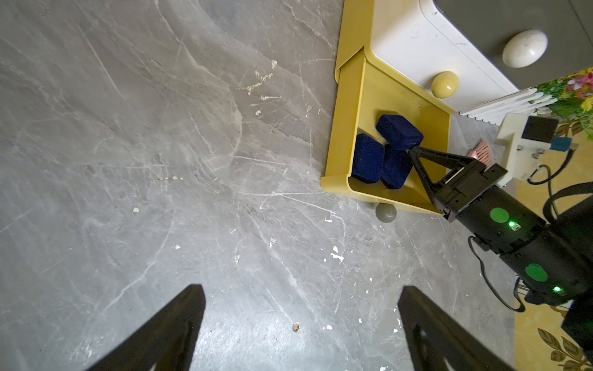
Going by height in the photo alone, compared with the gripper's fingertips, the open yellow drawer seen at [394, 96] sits higher.
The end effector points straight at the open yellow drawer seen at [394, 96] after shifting 7 in right and 2 in up.
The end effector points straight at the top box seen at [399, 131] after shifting 6 in right and 0 in up.
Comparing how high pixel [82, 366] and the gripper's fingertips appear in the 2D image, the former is lower.
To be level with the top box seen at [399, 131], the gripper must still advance 10 in.
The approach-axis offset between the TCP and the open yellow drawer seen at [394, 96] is 13 in.
